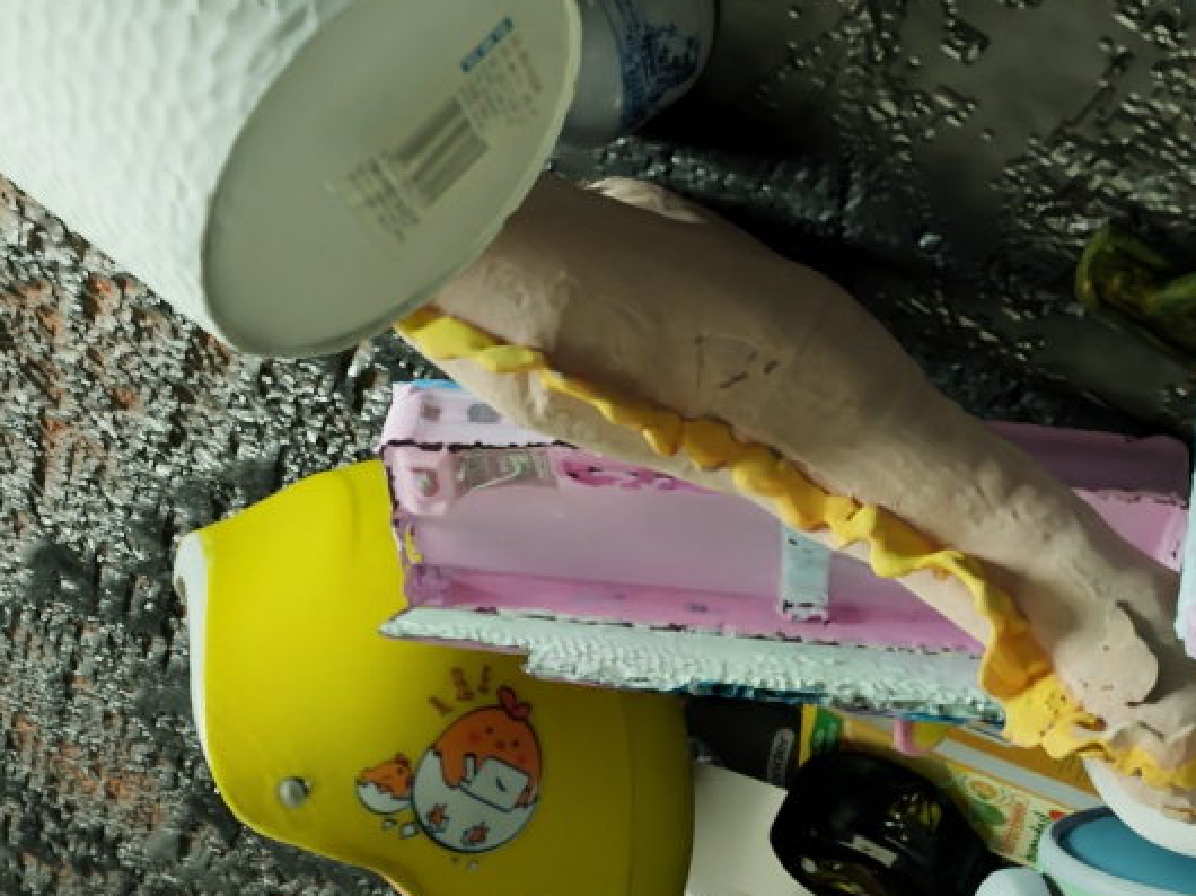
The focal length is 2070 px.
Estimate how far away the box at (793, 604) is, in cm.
59.1
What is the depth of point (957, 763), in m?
0.720
